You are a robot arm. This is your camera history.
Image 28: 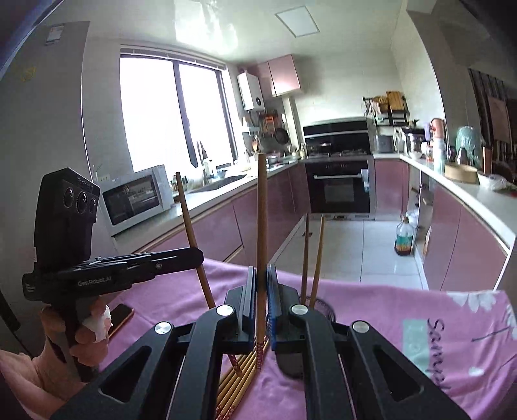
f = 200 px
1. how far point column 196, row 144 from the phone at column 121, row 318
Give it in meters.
Roughly 1.76 m.
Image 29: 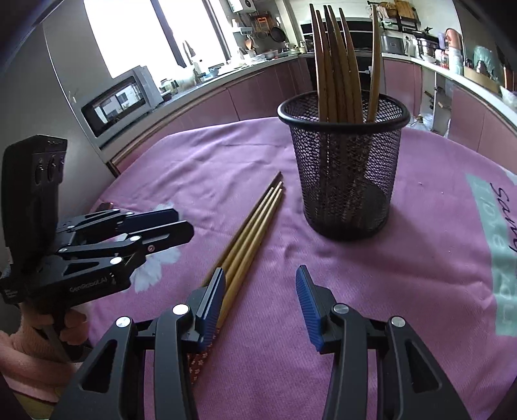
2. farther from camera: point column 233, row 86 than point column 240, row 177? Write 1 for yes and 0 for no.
1
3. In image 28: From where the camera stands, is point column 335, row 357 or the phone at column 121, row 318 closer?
Point column 335, row 357.
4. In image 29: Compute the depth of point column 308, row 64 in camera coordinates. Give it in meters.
Roughly 1.55 m.
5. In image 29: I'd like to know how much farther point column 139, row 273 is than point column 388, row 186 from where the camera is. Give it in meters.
Roughly 0.07 m.
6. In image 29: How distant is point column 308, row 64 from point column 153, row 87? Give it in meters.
Roughly 1.69 m.
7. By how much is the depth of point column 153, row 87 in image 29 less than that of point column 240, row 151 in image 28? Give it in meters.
1.62 m.
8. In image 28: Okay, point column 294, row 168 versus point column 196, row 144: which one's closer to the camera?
Point column 196, row 144.
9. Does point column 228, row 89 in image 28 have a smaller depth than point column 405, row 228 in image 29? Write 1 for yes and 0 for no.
0
